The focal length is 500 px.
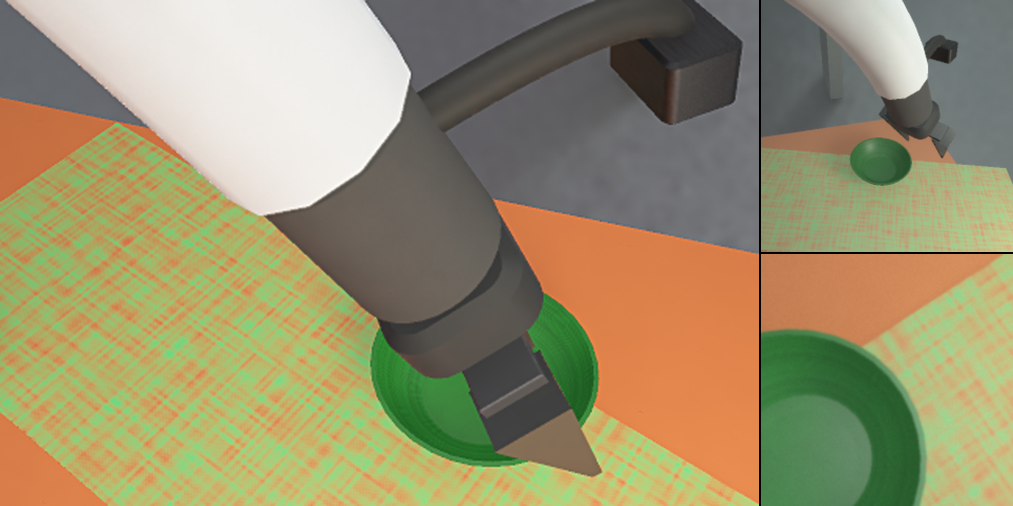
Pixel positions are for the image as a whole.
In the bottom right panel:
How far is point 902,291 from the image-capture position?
0.298 meters

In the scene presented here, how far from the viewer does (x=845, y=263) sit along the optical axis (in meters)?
0.303

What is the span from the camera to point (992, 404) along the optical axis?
28.5 centimetres

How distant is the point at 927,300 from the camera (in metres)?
0.296

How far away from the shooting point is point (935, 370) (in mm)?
290

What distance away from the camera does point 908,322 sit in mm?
295
